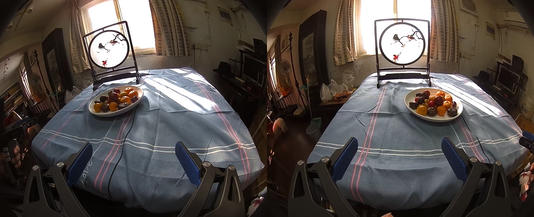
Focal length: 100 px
For my depth test, please say which of the framed round bird screen at (x=402, y=48) and the blue striped tablecloth at (x=394, y=133) is the farther object. Answer in a sentence.
It's the framed round bird screen.

Could you check which is nearer to the camera, the white oval plate at (x=434, y=118) or the point at (x=365, y=160)? Answer in a sentence.
It's the point at (x=365, y=160).

Which is at a greater distance from the camera, the point at (x=438, y=45) or the point at (x=423, y=40)? Tell me briefly.
Farther: the point at (x=438, y=45)

